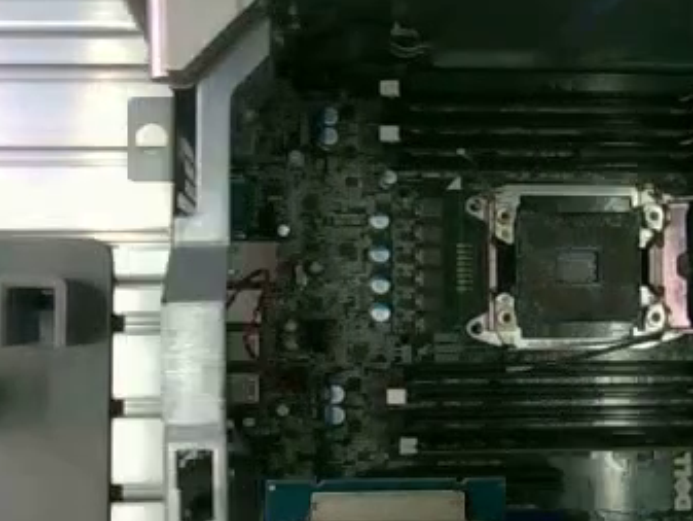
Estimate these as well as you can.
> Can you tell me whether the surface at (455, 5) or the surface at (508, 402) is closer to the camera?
the surface at (455, 5)
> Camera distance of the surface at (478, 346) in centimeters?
around 37.2 centimetres
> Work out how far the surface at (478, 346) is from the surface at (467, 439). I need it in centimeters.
around 4.2 centimetres
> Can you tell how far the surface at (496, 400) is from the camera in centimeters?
around 36.9 centimetres
